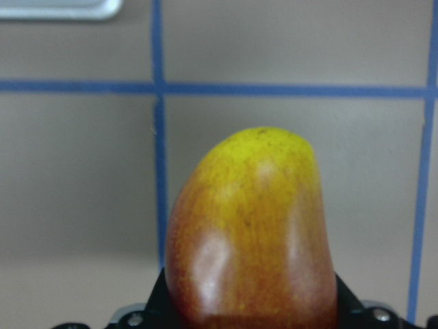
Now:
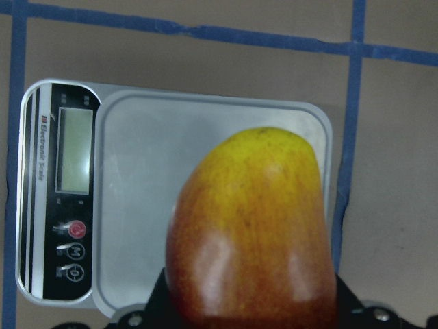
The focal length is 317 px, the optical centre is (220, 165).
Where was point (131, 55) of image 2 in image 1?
out of view
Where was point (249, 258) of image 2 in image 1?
moved
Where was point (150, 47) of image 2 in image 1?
out of view
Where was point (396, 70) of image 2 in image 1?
out of view
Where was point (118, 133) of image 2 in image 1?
out of view
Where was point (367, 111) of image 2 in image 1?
out of view
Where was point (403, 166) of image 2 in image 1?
out of view
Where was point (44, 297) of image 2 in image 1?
out of view
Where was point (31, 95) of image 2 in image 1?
out of view
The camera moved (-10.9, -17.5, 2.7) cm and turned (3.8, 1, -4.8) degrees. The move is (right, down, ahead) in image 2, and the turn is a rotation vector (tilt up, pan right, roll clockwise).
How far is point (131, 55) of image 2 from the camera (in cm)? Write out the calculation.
Same point in image 1: out of view, so can't triangulate
Estimated depth: about 22.6 cm
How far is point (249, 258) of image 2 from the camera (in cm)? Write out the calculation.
Same point in image 1: it moved, so can't triangulate
Estimated depth: about 13.4 cm
